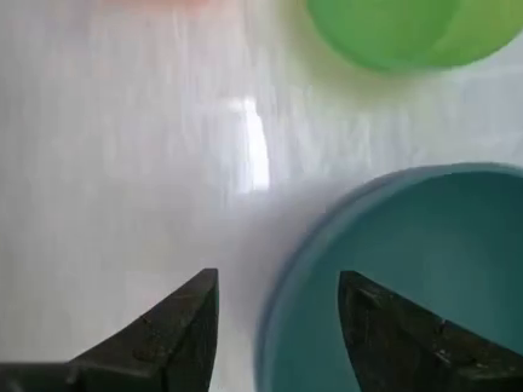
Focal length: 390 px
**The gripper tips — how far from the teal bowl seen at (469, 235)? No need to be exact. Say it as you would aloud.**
sixteen centimetres

